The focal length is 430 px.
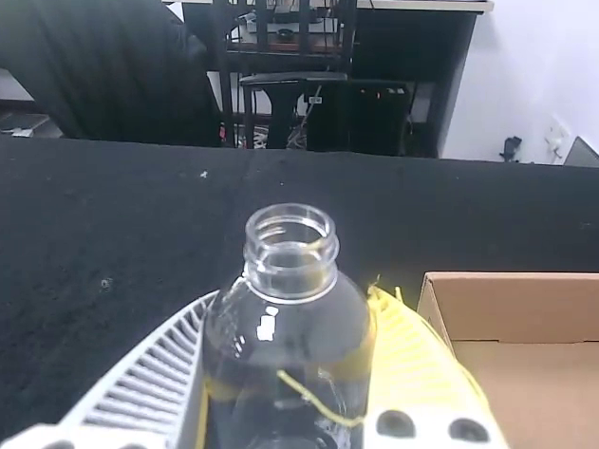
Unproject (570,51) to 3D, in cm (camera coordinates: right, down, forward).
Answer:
(89.5, -57.2, 143.9)

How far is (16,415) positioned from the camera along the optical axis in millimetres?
224

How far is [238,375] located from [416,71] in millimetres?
1605

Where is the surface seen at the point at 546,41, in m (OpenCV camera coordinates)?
(0.878, -0.652, 1.548)

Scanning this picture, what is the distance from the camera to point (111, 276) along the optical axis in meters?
0.305

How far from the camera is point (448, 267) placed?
33.7 centimetres

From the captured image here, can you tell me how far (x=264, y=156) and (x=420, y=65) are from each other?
126.4cm

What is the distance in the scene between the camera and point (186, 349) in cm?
9.9

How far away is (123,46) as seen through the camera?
73.1 centimetres

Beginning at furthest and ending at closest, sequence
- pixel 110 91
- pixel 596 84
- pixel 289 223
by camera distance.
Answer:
pixel 596 84 > pixel 110 91 > pixel 289 223

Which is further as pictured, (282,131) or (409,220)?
(282,131)

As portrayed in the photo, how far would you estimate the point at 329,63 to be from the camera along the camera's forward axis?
3.410ft

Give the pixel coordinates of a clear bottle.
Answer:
(290, 348)

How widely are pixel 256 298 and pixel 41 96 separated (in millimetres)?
660

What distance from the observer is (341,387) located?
9.6cm

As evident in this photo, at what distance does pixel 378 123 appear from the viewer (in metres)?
1.611

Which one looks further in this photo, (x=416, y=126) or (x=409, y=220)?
(x=416, y=126)

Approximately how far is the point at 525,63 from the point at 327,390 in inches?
72.15
